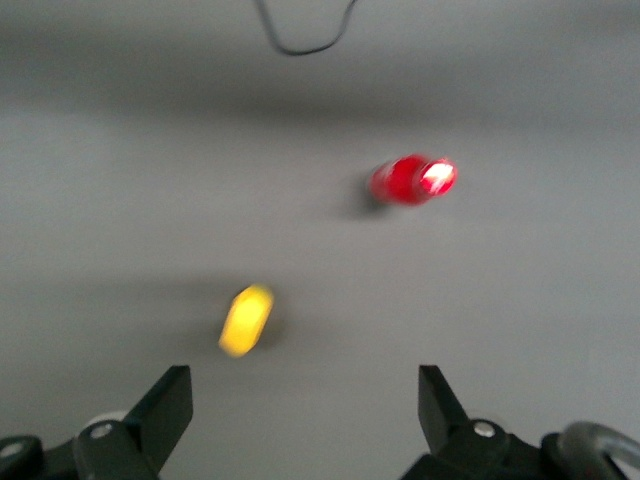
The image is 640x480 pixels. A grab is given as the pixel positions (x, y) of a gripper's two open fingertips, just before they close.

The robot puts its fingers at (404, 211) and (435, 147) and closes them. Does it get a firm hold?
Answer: Yes

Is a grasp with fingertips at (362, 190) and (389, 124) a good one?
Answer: No

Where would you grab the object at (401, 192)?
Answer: [[414, 151], [423, 213]]

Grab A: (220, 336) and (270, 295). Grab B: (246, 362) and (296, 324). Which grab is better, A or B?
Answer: A

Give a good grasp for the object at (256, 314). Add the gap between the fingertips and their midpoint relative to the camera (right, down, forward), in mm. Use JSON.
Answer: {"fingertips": [[222, 310], [269, 325]], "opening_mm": 60, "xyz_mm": [-97, 96, 477]}

